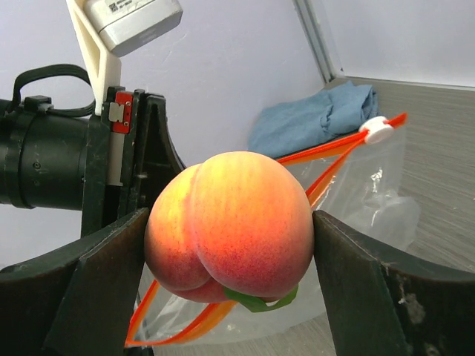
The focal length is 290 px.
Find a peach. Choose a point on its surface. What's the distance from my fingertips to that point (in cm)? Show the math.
Where the fingertips would meet: at (229, 216), depth ≈ 14.9 cm
Peach: at (230, 225), depth ≈ 10.9 cm
Forward = object depth - fingertip depth = 10.9 - 14.9 = -4.0 cm
Right of the fingertips ≈ 0.1 cm
Down from the fingertips ≈ -0.1 cm
Straight-line distance = √(forward² + right² + down²) = √((-4.0)² + 0.1² + (-0.1)²) = 4.0 cm
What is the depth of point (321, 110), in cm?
65.1
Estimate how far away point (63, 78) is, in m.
0.56
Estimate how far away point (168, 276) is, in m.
0.12
